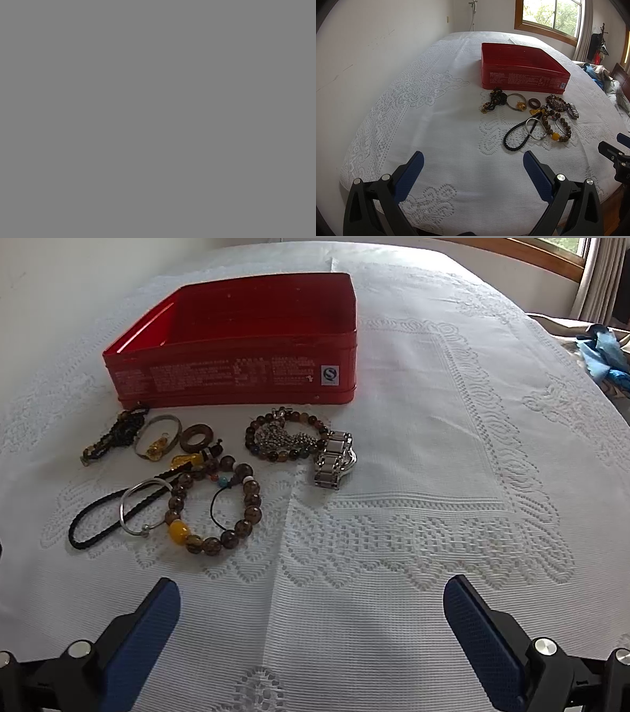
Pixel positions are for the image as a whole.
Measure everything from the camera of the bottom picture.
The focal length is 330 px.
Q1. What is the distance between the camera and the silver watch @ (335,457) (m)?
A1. 0.228 metres.

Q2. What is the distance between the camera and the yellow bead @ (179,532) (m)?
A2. 0.195 metres.

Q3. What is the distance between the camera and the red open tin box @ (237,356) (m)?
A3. 0.259 metres.

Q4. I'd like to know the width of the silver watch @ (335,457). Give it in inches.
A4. 1.0 inches.

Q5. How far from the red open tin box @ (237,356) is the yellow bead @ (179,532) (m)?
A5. 0.154 metres.

